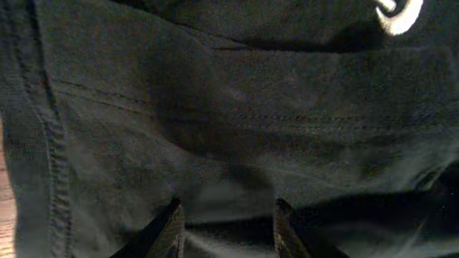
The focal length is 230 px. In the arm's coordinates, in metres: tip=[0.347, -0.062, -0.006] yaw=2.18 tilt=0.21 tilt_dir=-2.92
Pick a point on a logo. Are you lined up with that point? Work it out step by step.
Logo: pixel (399, 17)
Where the gripper would land: (227, 202)
Error right in the image ~ 0.059 m
Error up in the image ~ 0.074 m
Image right, in the arm's axes = (cos(yaw), sin(yaw)) = (cos(2.18), sin(2.18)) = (-0.572, 0.820)
Image up, in the arm's axes = (-sin(yaw), cos(yaw)) = (-0.820, -0.572)
Move = error right * image right + error up * image up = 0.059 * (-0.572, 0.820) + 0.074 * (-0.820, -0.572) = (-0.094, 0.006) m
Goal = tip + move = (0.347, -0.062) + (-0.094, 0.006) = (0.253, -0.056) m
Distance to move = sqrt((-0.094)**2 + 0.006**2) = 0.094 m
Lined up (within 0.02 m)? 0.094 >= 0.02, so no
